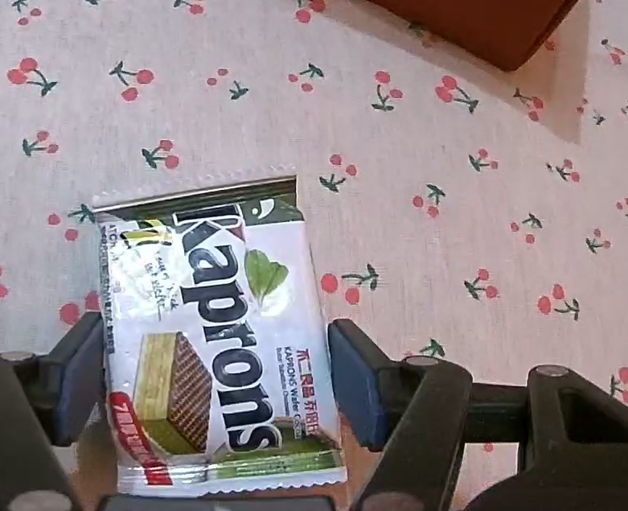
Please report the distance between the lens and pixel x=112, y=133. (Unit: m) Approx. 0.183 m.
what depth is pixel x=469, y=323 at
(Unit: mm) Approx. 192 mm.
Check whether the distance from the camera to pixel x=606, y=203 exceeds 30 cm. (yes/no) No.
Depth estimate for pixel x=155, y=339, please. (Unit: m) Approx. 0.134 m.
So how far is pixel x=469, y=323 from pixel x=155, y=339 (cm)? Approx. 10.4 cm.
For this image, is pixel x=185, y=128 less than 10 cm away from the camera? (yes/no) No.
